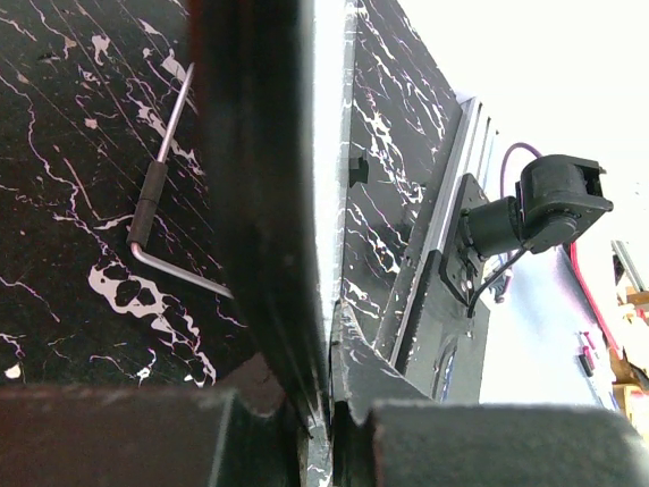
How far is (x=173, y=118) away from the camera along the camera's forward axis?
286 millimetres

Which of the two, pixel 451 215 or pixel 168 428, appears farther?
pixel 451 215

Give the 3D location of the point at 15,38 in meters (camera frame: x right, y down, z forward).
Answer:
(-0.162, -0.107, 0.232)

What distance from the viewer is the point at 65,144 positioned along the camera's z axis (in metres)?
0.234

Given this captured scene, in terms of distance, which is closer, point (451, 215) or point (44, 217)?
point (44, 217)

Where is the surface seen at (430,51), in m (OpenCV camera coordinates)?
(0.158, -0.284, 0.663)

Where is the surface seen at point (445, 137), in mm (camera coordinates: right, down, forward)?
(165, -144, 608)

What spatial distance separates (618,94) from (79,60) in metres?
0.750

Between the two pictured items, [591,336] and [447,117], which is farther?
[591,336]

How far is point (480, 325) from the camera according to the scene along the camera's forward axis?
50.8 centimetres

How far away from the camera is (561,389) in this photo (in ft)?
2.107

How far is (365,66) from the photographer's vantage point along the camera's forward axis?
49.8 cm

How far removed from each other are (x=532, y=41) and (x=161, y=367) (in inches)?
26.90

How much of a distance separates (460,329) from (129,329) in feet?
1.145

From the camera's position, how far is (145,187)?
0.251 m

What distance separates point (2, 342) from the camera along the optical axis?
0.188 metres

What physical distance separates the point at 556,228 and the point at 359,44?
0.954ft

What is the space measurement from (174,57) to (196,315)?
0.177 metres

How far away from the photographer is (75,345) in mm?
208

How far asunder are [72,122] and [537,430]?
0.885 ft

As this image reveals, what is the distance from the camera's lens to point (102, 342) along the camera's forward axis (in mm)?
217

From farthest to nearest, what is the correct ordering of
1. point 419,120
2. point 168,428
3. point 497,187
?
point 497,187, point 419,120, point 168,428

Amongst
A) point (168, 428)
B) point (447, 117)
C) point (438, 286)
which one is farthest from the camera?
point (447, 117)
